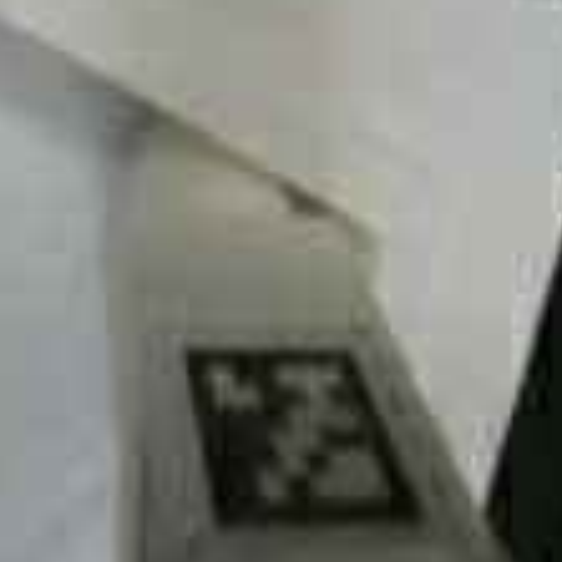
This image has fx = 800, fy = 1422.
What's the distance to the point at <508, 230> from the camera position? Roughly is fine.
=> 13 cm.
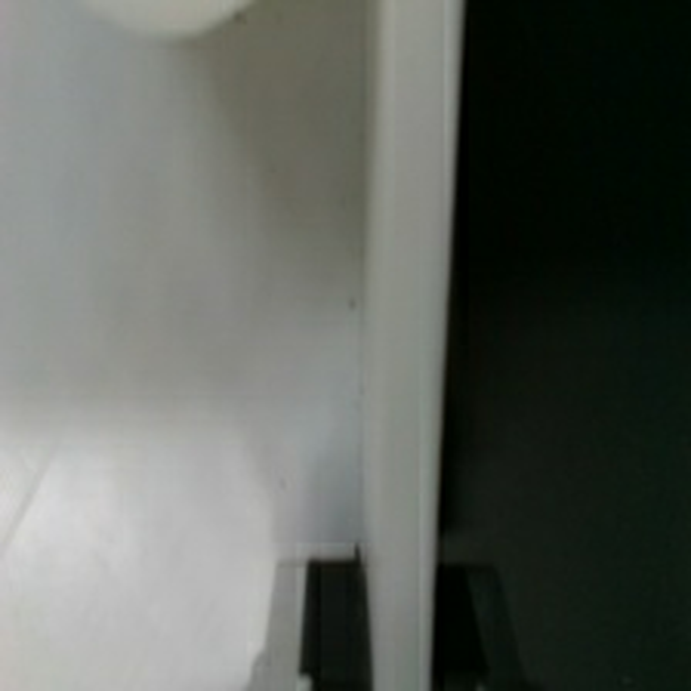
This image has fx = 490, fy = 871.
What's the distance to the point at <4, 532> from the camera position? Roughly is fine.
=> 12 cm.
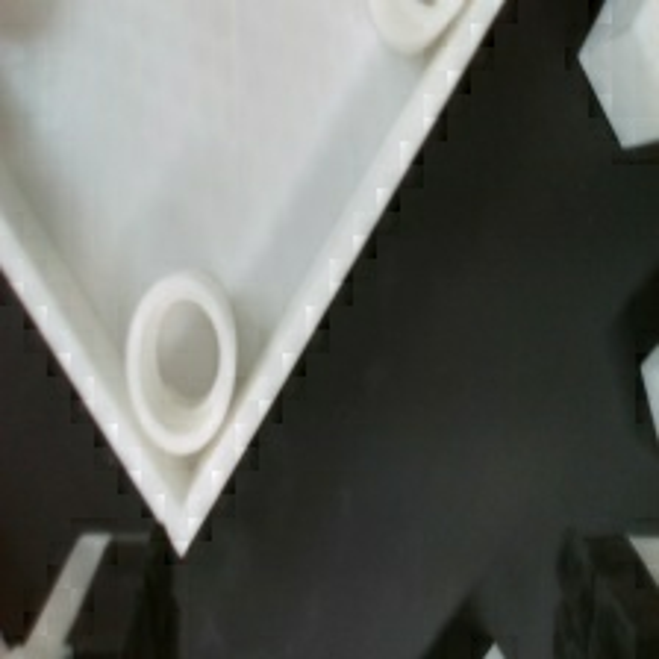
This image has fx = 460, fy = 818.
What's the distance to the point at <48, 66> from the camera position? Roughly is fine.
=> 16 cm.
